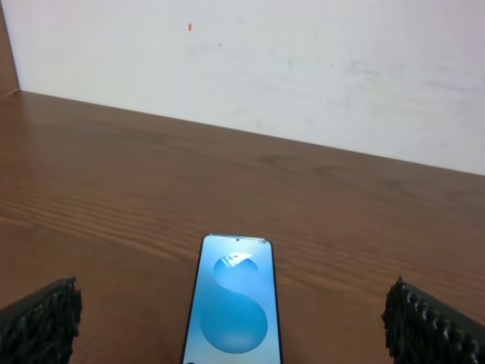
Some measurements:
- fingertip aim correction toward the phone near (231, 337) (meters; use signs: + is right and up): [+0.00, -0.15]
